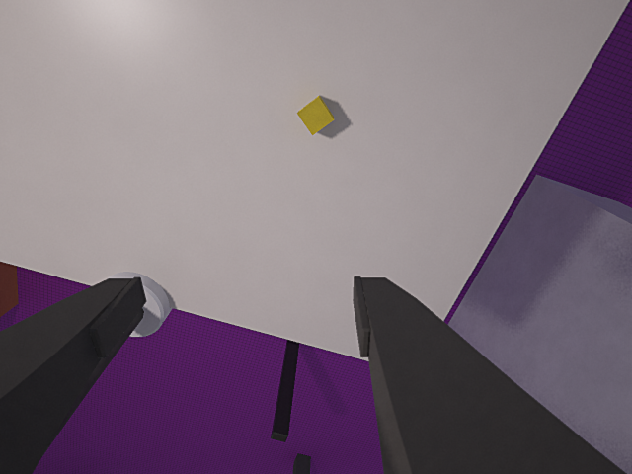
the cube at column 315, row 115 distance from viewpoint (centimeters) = 34
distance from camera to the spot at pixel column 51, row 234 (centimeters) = 44
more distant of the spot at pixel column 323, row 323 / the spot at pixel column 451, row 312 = spot at pixel column 451, row 312
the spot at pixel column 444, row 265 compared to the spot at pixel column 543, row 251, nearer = spot at pixel column 444, row 265
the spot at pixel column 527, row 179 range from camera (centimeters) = 128
